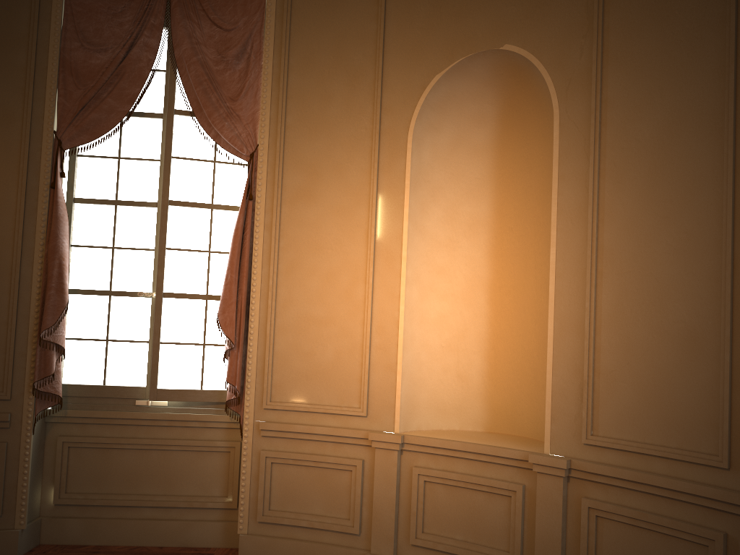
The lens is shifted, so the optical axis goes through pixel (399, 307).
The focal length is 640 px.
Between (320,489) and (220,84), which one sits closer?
(320,489)

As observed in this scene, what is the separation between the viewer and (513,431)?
12.9 ft

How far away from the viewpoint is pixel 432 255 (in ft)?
13.3

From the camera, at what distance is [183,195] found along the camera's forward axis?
433cm

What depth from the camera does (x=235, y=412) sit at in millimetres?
4350

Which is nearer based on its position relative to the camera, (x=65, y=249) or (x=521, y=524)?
(x=521, y=524)

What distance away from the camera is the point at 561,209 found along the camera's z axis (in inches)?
133

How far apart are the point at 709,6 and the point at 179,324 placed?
351cm

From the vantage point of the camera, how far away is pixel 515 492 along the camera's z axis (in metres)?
3.41

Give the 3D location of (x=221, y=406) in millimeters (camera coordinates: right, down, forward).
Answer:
(-1212, 677, 4362)

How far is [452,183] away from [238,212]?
149cm

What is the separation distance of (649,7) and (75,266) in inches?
150

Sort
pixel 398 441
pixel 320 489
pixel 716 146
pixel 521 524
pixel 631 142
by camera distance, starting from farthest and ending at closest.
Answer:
pixel 320 489, pixel 398 441, pixel 521 524, pixel 631 142, pixel 716 146

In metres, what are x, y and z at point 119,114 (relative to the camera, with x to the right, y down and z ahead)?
(-1.84, -1.27, 4.21)

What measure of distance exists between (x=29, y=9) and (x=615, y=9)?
3588 millimetres

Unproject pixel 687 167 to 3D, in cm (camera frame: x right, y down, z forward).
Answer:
(130, -63, 289)

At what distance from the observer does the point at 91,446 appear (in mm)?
4284

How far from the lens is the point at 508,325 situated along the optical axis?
4011 mm

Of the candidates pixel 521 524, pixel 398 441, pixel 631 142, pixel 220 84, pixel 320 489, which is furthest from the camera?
pixel 220 84

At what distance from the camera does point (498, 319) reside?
4.05 metres

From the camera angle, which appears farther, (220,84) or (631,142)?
(220,84)

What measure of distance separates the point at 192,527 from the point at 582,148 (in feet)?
11.2

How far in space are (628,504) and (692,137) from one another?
1714mm
